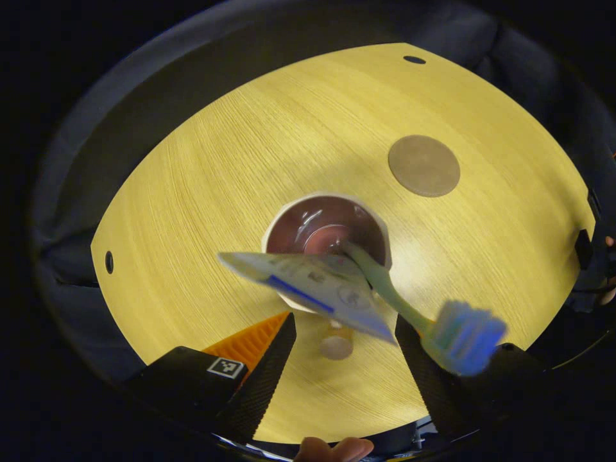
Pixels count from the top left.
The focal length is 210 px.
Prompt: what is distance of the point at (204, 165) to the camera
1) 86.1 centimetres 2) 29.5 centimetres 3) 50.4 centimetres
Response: 2

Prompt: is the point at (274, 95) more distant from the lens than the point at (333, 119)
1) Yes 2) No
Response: 1

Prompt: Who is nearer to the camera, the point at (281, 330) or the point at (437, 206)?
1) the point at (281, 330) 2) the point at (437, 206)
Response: 1

